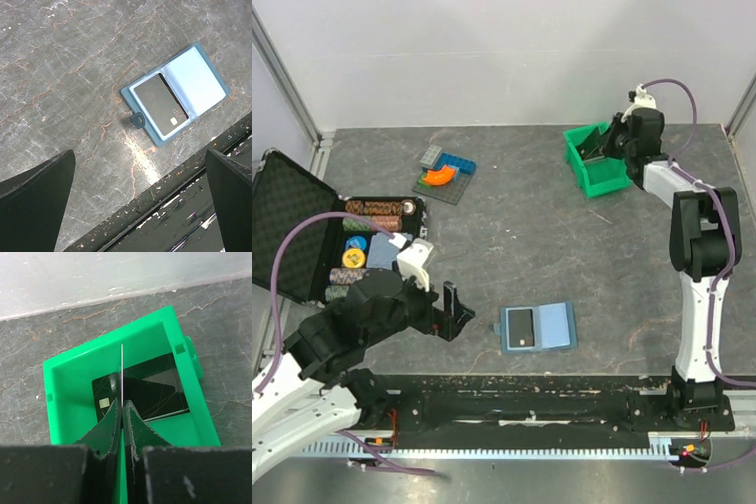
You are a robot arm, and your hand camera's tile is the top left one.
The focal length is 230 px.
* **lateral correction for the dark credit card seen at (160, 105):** right
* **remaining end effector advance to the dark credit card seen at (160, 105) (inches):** 6.5
